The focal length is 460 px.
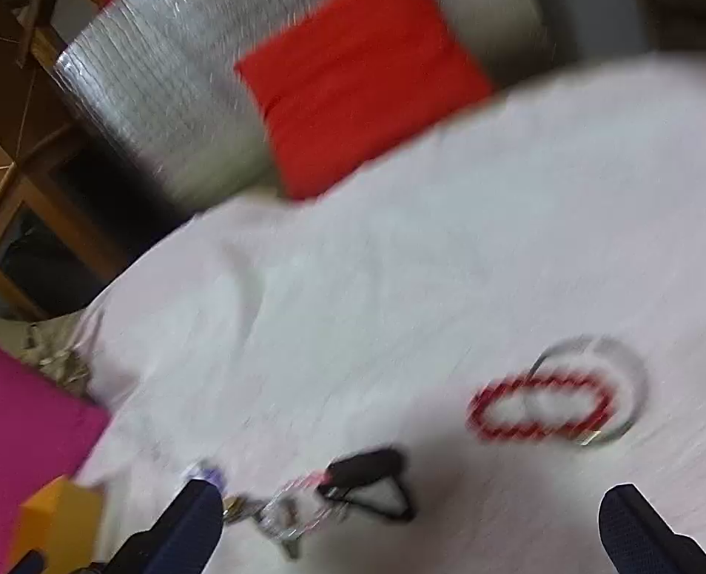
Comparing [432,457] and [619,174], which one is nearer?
[432,457]

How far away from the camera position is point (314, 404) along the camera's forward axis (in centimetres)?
30.2

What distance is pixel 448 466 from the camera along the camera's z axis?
0.210 meters

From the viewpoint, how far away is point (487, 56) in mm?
759

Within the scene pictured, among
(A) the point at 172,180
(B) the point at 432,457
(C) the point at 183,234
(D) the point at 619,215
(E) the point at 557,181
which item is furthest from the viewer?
(A) the point at 172,180

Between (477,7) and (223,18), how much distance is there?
48.5 centimetres

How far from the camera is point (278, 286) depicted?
47.5 centimetres

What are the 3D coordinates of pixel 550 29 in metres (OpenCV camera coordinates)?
(0.362, -0.520, 0.723)

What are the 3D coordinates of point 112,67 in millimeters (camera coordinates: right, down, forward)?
(-546, -504, 831)

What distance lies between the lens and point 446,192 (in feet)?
1.342

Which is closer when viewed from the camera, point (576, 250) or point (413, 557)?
point (413, 557)

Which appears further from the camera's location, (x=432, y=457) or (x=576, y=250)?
(x=576, y=250)

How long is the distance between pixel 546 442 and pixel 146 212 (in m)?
1.083

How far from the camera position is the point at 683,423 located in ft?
0.501

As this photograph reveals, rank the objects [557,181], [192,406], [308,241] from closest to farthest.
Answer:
1. [557,181]
2. [192,406]
3. [308,241]

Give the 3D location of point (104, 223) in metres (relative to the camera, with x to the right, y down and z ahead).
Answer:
(-0.579, -0.163, 0.938)

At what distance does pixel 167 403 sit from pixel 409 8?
0.690 m

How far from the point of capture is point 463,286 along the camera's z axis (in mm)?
298

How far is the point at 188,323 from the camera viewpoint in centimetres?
56.8

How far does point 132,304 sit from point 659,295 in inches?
26.75

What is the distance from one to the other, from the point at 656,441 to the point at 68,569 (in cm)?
51.9

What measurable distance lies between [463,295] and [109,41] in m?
0.971

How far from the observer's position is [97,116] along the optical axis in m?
0.901
